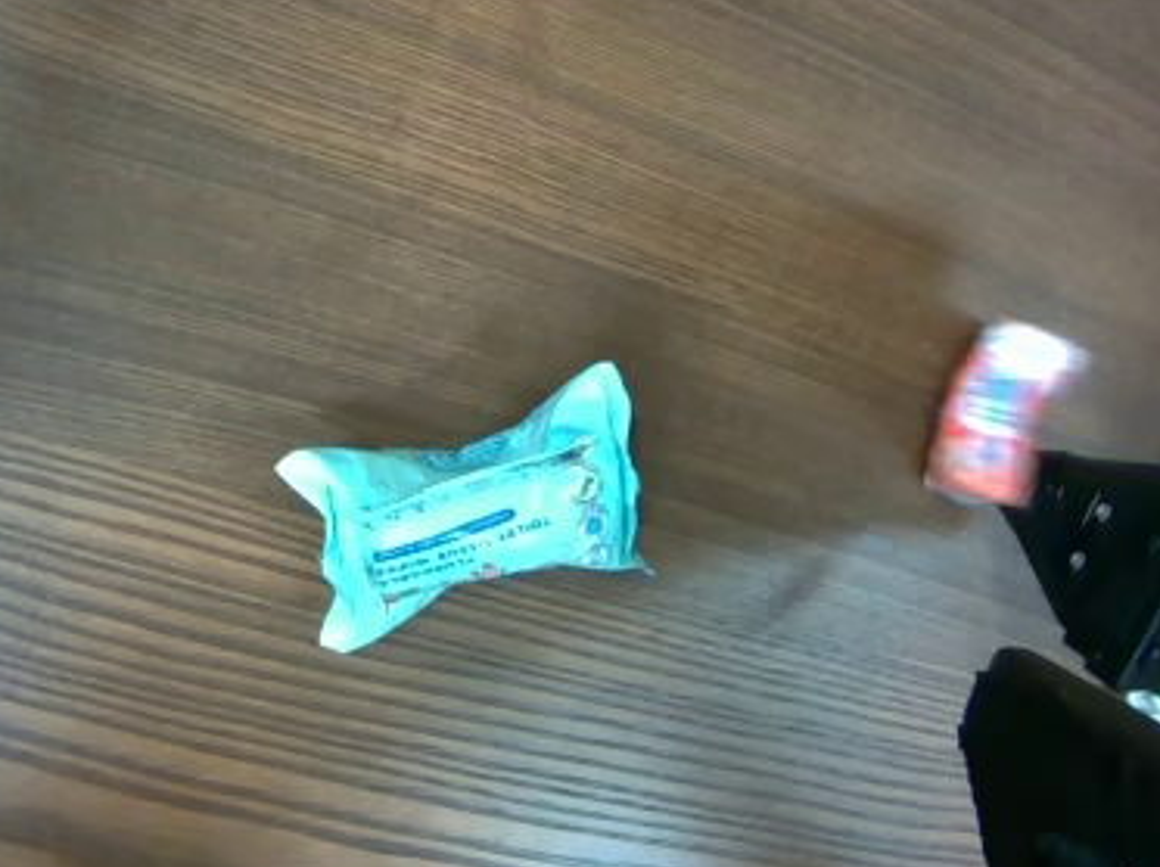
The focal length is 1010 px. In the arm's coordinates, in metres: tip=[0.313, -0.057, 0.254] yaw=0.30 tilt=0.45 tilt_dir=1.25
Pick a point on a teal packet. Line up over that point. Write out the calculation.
Teal packet: pixel (508, 504)
Spot straight below the gripper: (263, 373)
Error right in the image ≈ 0.077 m
Error up in the image ≈ -0.039 m
Image right, in the arm's axes = (cos(yaw), sin(yaw)) = (cos(0.30), sin(0.30)) = (0.955, 0.296)
Image up, in the arm's axes = (-sin(yaw), cos(yaw)) = (-0.296, 0.955)
Move = error right × image right + error up × image up = 0.077 × (0.955, 0.296) + (-0.039) × (-0.296, 0.955) = (0.085, -0.014) m
Goal = tip + move = (0.313, -0.057) + (0.085, -0.014) = (0.398, -0.071) m
Distance to move = √(0.085² + (-0.014)²) = 0.086 m
Lined up to begin with (within 0.02 m)? 0.086 ≥ 0.02, so no
